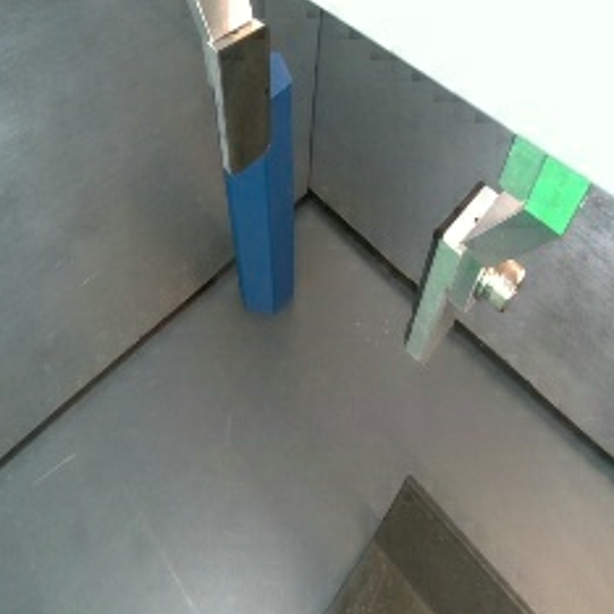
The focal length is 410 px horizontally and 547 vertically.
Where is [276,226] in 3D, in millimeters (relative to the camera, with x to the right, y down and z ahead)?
(-22, -43, 296)

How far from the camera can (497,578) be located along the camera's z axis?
0.224 m

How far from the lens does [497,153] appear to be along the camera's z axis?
32.6 cm

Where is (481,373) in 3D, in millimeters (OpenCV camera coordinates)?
(139, 40, 327)

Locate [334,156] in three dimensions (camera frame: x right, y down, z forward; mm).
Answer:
(26, -109, 397)

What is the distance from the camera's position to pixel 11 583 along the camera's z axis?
252mm

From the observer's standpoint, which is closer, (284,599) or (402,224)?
(284,599)

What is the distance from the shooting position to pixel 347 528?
0.271m

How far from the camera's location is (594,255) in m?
0.293

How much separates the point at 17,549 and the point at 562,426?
0.387 m

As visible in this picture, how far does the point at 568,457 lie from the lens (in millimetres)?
296

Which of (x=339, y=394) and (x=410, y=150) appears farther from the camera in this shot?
(x=410, y=150)

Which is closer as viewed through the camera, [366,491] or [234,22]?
[234,22]

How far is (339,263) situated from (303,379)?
98 millimetres

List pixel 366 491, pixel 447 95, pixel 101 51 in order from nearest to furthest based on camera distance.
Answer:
pixel 366 491 → pixel 101 51 → pixel 447 95

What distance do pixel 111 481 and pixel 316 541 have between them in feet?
0.480

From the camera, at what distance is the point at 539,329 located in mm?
308

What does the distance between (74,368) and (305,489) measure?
0.607 feet

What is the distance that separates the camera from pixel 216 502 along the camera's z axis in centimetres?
27.7

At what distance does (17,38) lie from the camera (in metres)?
0.280

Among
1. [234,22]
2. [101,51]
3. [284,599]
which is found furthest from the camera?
[101,51]

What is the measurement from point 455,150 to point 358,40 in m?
0.126

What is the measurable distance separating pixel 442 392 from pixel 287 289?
13.9 centimetres
